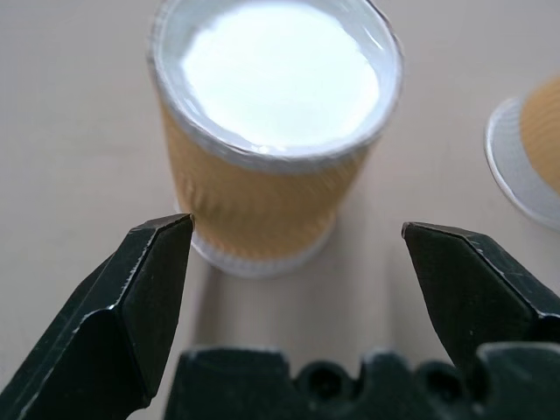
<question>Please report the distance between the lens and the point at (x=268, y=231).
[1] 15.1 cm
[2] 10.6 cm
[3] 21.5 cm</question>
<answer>2</answer>
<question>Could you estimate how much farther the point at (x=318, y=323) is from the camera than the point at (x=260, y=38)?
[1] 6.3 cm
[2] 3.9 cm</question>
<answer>2</answer>
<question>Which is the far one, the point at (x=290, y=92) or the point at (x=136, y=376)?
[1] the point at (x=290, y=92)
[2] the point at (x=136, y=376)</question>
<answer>1</answer>
